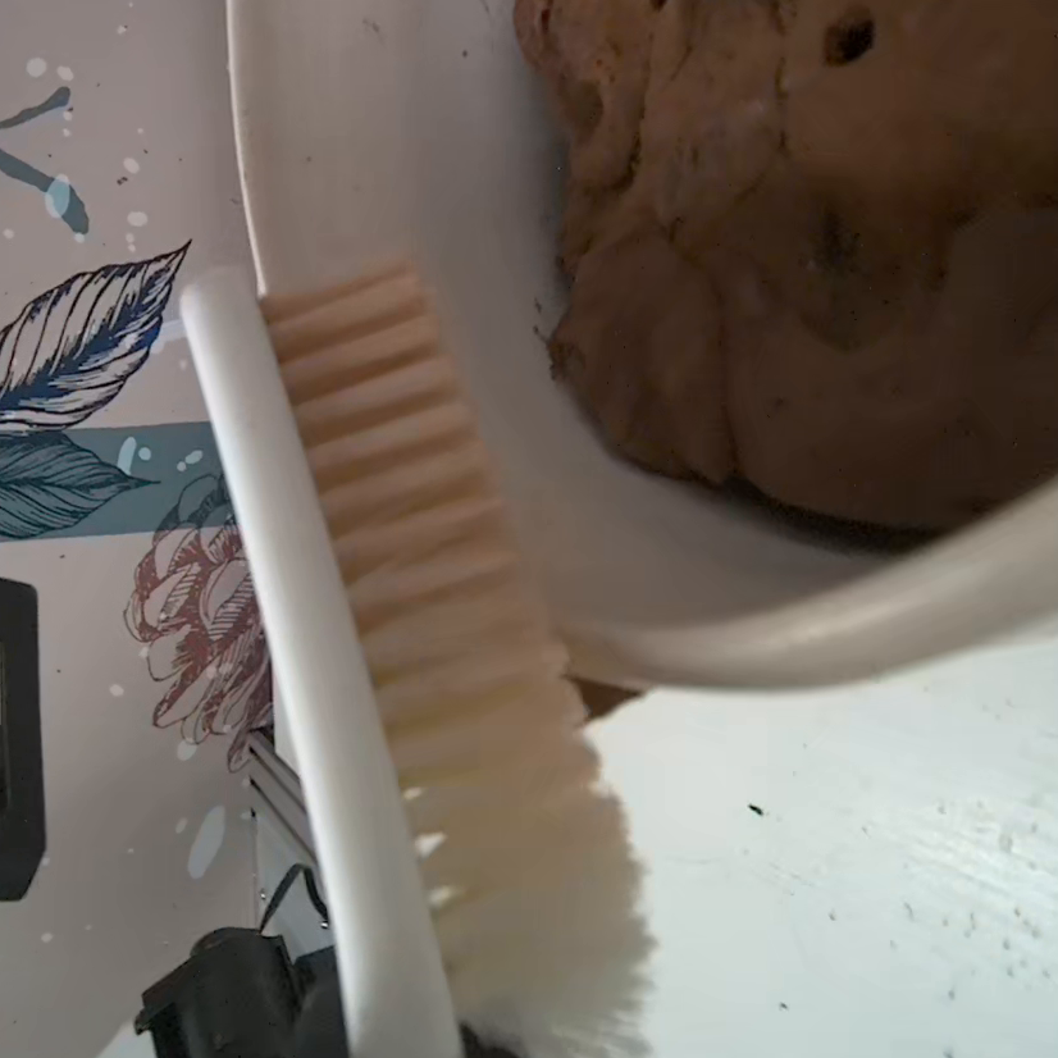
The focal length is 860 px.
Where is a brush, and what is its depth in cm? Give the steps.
Pixel: (521, 948)
Opposite edges: (290, 748), (574, 689)
Apparent size = √((574 − 290)² + (748 − 689)²) = 290 px
Real size ≈ 3.1 cm
Distance = focal length × real size ÷ apparent size = 860 × 3.1 ÷ 290 = 9.2 cm
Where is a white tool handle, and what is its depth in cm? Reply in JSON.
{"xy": [402, 1022], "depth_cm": 7.5}
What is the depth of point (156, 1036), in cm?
47.0
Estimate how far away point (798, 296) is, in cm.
14.1
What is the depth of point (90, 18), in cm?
66.7
